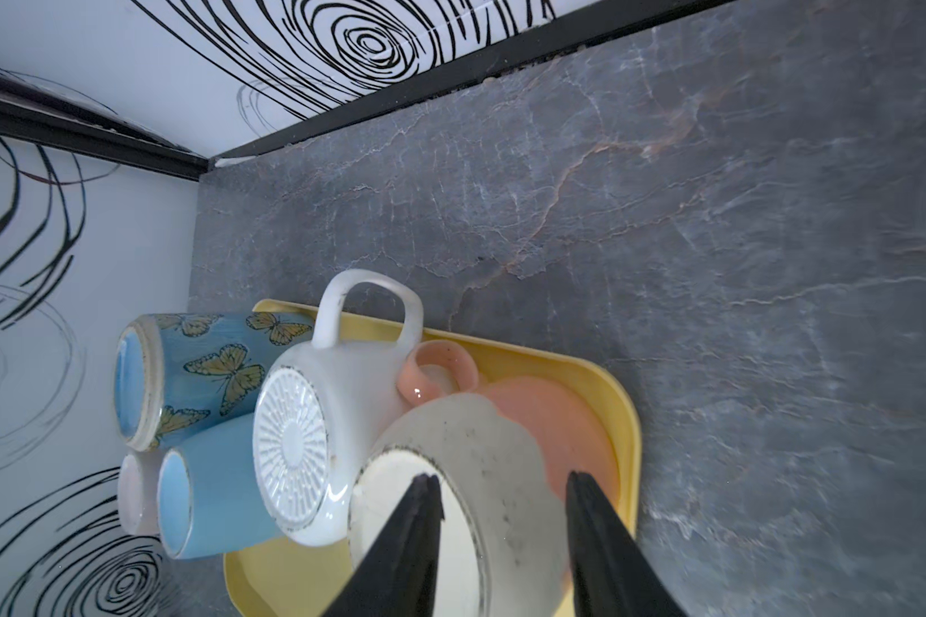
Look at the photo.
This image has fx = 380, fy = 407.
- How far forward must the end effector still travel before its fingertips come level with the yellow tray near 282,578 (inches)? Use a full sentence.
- To be level with the yellow tray near 282,578, the gripper must still advance 5.0 in.
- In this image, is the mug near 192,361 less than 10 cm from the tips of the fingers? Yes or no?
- no
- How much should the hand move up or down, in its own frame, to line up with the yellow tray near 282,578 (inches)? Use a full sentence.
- The up/down offset of the yellow tray near 282,578 from the tool axis, in the gripper frame, is 11.3 in down.
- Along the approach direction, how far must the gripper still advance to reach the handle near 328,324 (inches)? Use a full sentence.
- Along the tool axis, the handle near 328,324 sits beyond the tool tip by 4.1 in.
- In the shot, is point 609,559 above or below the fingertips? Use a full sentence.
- Point 609,559 appears below the fingertips in the shot.
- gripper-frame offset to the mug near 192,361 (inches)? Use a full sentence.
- The fingertips will meet the mug near 192,361 after a gripper-frame move of 7.9 in left, 2.8 in down and 5.4 in forward.
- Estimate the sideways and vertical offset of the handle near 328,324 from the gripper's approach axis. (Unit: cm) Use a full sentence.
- To line the gripper up with the handle near 328,324 in its own frame, it should move 8.8 cm left and 2.1 cm down.
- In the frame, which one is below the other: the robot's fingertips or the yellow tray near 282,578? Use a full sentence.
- The yellow tray near 282,578 appears below the robot's fingertips in the frame.
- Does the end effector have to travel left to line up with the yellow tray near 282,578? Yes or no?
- yes
